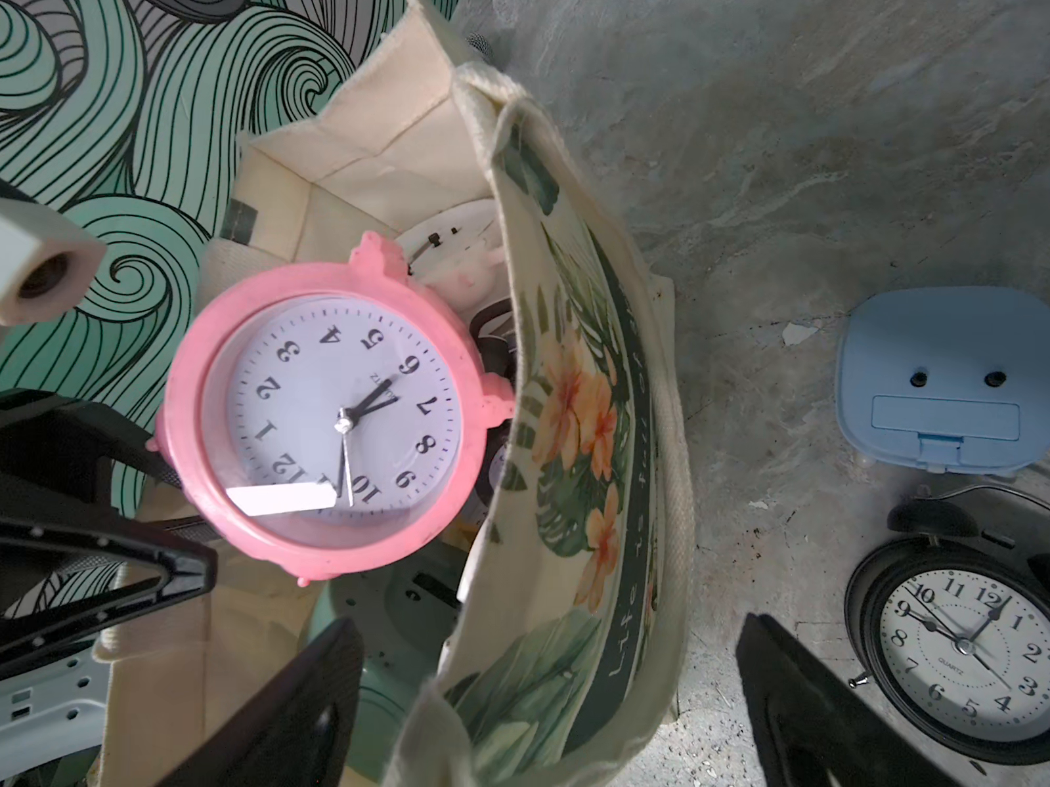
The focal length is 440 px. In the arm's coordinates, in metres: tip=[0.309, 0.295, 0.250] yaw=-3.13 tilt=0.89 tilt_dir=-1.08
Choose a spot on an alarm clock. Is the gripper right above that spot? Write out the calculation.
Alarm clock: at (335, 402)
Spot straight below the gripper: (722, 570)
Error right in the image ≈ -0.085 m
Error up in the image ≈ 0.060 m
Image right, in the arm's axes = (cos(yaw), sin(yaw)) = (cos(-3.13), sin(-3.13)) = (-1.000, -0.012)
Image up, in the arm's axes = (-sin(yaw), cos(yaw)) = (0.012, -1.000)
Move = error right × image right + error up × image up = -0.085 × (-1.000, -0.012) + 0.060 × (0.012, -1.000) = (0.086, -0.059) m
New position = tip + move = (0.309, 0.295) + (0.086, -0.059) = (0.395, 0.236) m
Distance to move = √(0.086² + (-0.059)²) = 0.104 m
Lined up (within 0.02 m)? 0.104 ≥ 0.02, so no
